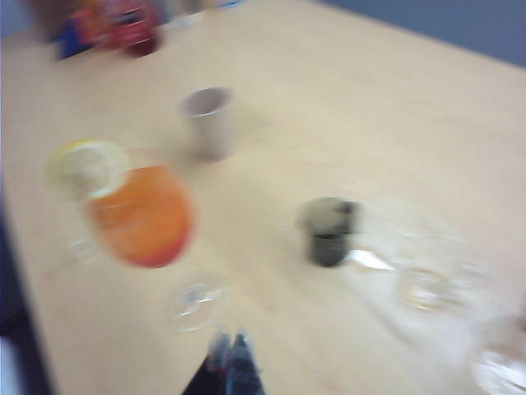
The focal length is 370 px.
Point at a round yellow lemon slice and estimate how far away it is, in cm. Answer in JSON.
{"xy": [86, 168], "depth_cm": 29.9}
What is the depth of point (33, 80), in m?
0.91
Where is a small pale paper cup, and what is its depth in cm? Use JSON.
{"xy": [207, 121], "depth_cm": 53.0}
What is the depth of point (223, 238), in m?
0.49
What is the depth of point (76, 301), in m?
0.46
